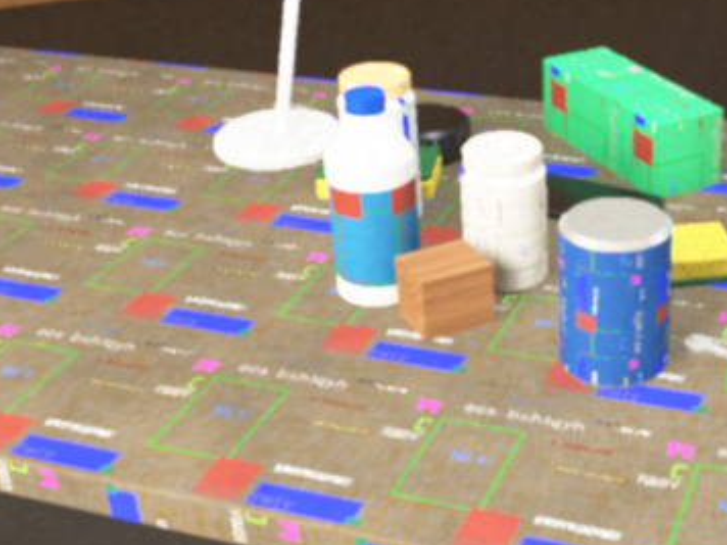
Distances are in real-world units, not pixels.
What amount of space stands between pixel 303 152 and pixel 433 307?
13.38 inches

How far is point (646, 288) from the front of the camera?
0.78m

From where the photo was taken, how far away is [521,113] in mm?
1269

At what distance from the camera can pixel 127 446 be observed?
0.82 metres

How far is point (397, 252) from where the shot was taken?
93.0 cm

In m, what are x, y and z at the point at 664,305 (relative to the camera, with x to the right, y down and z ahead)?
(0.196, 0.021, 0.801)

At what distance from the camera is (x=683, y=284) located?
0.93 m

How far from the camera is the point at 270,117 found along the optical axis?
1.26 meters

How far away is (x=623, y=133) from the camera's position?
3.573 feet

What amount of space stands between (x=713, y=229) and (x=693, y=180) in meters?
0.12

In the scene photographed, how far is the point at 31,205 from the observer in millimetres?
1157

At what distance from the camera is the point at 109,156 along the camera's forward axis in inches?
49.02

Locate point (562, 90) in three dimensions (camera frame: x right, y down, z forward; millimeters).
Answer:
(189, -173, 1177)

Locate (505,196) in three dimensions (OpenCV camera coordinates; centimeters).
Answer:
(10.2, -5.5, 90.0)

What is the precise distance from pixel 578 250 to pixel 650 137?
1.005 ft
